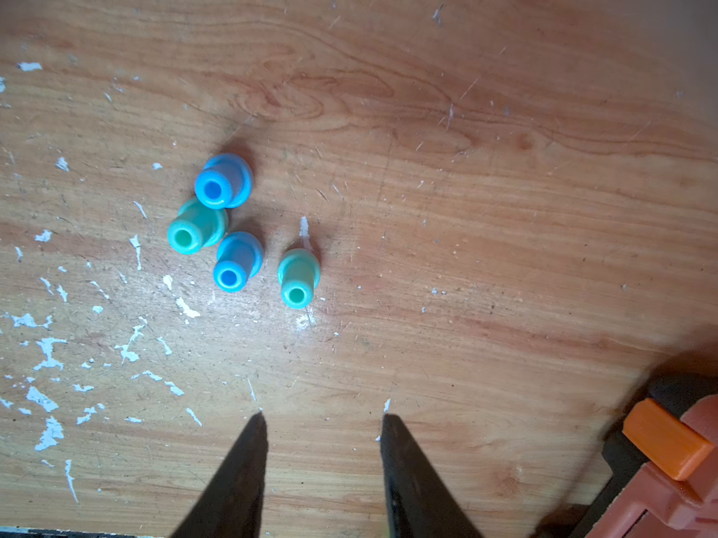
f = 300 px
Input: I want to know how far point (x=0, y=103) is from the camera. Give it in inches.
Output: Around 5.2 in
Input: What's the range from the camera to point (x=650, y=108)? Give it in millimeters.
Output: Around 184 mm
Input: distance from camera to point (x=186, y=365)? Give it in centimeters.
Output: Around 20.3 cm
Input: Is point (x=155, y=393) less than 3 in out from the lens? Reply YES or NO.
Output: NO
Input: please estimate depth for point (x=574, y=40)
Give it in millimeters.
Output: Around 165 mm
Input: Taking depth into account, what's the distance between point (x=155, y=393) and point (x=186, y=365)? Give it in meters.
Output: Around 0.035 m
